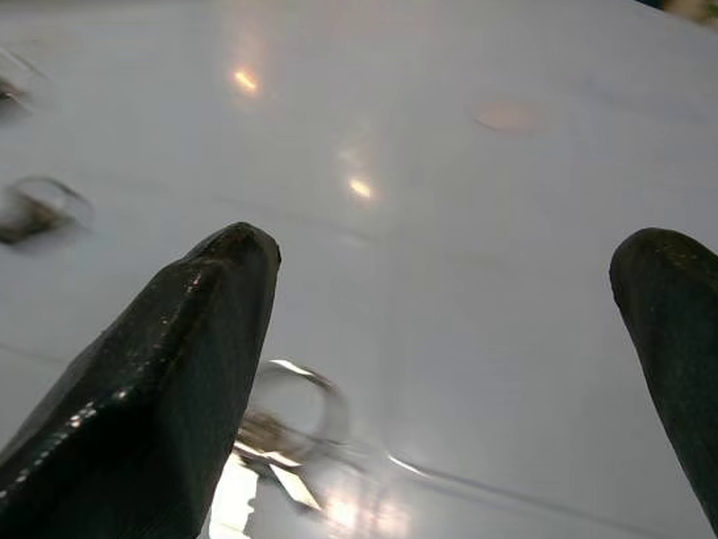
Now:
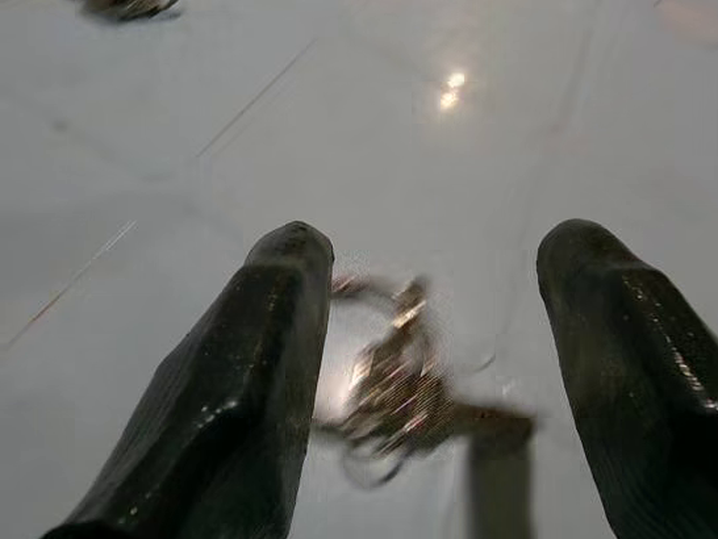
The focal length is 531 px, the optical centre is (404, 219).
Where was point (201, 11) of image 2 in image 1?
[94, 217]
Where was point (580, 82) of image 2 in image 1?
[409, 196]
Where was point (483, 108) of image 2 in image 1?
[336, 237]
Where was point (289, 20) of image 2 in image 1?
[170, 205]
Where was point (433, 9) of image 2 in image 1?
[286, 166]
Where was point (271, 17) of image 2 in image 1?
[154, 207]
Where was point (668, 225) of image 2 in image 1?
[488, 290]
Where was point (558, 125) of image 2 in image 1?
[396, 235]
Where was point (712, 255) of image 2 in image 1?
[522, 304]
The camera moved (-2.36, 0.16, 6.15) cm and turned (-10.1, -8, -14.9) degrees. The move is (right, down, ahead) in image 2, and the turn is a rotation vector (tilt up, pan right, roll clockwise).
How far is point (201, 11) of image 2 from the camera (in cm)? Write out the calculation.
In image 1: (94, 217)
Lens distortion: small
Without the rotation = (94, 217) rotated by (10.1, 8, 14.9) degrees = (201, 59)
Disparity in y = 59 - 11 = 48 px
Pixels from centre = 59 - 219 = -160 px
Depth = (focal length · move down - pixels from centre · move ahead) / disparity = (531 · 0.16 - (-160) · 6.15) / 48 = (84.96 - (-984)) / 48 = 1068.96 / 48 = 22.3 cm
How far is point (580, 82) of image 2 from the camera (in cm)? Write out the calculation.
In image 1: (409, 196)
Lens distortion: small
Without the rotation = (409, 196) rotated by (10.1, 8, 14.9) degrees = (502, 113)
Disparity in x = 502 - 580 = -78 px
Pixels from centre = 502 - 404 = 98 px
Depth = (focal length · move right - pixels from centre · move ahead) / disparity = (531 · (-2.36) - 98 · 6.15) / (-78) = (-1253.16 - 602.7) / (-78) = -1855.86 / (-78) = 23.8 cm
